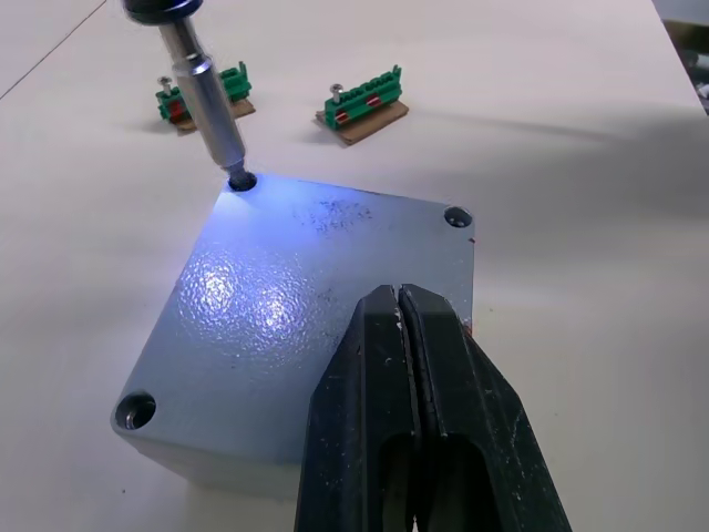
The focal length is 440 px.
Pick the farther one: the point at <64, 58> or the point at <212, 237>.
The point at <64, 58>.
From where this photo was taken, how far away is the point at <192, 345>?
9.6 centimetres.
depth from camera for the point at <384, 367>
6.8 centimetres.
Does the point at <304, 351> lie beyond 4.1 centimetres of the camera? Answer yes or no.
Yes.
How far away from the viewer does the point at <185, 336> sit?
9.7 centimetres.
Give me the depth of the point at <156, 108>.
23.3 centimetres.
